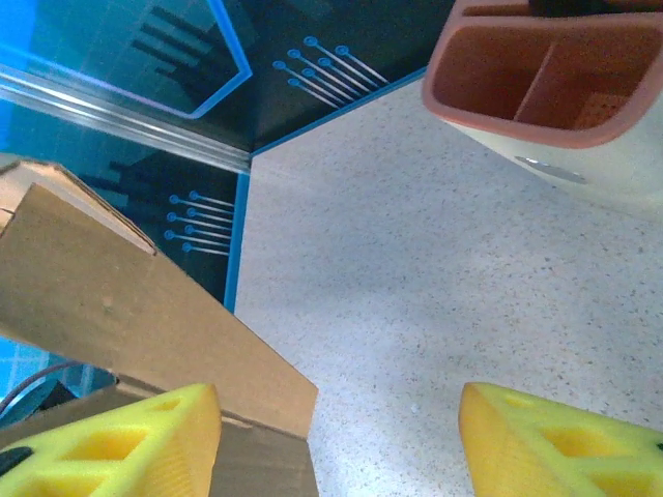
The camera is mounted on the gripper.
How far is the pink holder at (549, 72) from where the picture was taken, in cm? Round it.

22 centimeters

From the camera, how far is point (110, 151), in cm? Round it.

75 centimeters

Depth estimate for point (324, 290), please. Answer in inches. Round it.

24 inches

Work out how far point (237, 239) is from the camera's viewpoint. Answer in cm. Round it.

87 centimeters

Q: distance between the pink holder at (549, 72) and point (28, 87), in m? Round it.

0.77 meters

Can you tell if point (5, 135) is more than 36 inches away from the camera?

No

